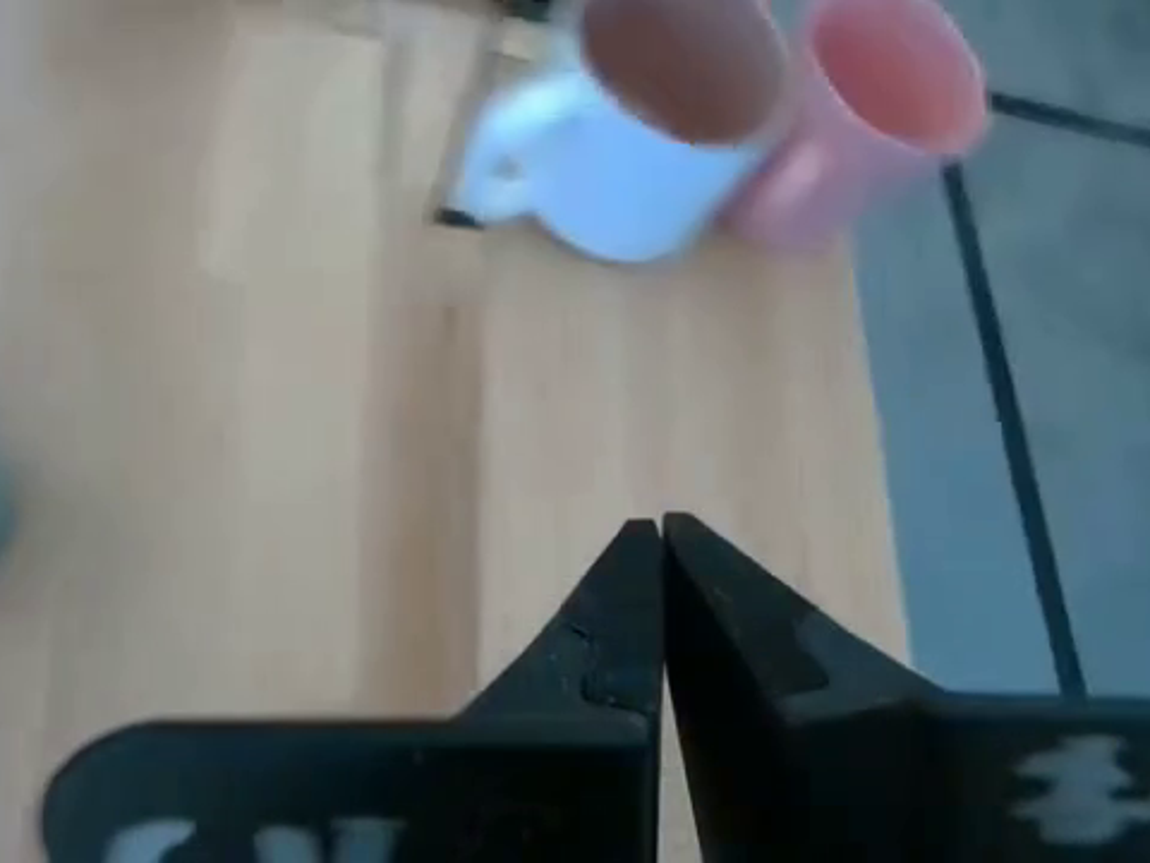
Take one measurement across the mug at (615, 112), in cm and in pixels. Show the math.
Real size ~ 9.5 cm
Edges: (520, 84), (762, 155)
Size in the image = sqrt((762 - 520)**2 + (155 - 84)**2) = 252 px
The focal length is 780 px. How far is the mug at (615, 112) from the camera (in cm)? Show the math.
Distance = focal length * real size / size in the image = 780 * 9.5 / 252 = 29.4 cm
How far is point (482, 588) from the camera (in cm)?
29.8
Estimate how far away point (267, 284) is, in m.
0.451
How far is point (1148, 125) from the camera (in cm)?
247.5
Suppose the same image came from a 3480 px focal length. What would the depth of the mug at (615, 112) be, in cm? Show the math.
Distance = focal length * real size / size in the image = 3480 * 9.5 / 252 = 131.2 cm
